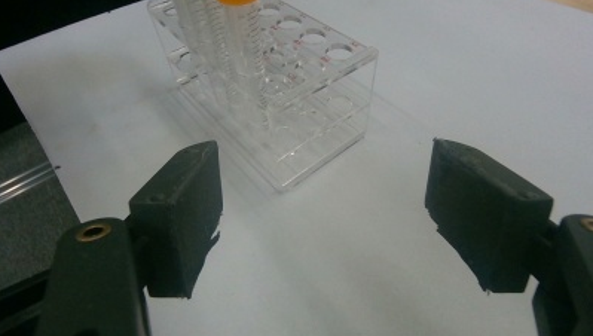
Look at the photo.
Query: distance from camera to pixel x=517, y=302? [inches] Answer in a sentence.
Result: Seen from the camera, pixel x=517, y=302 lies at a depth of 6.6 inches.
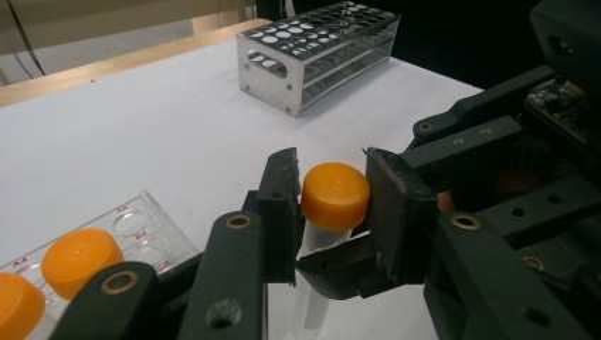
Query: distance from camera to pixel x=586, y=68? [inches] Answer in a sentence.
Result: Seen from the camera, pixel x=586, y=68 lies at a depth of 3.8 inches.
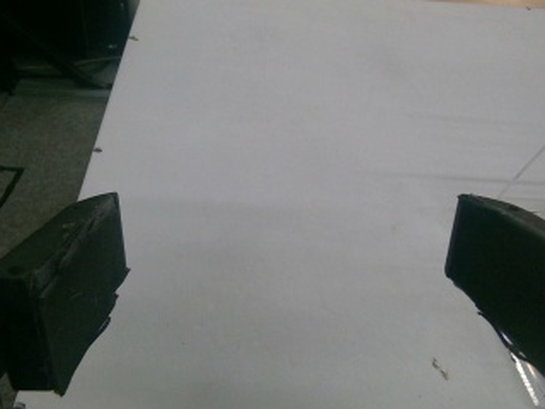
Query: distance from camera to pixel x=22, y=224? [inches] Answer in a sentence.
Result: Seen from the camera, pixel x=22, y=224 lies at a depth of 35.8 inches.
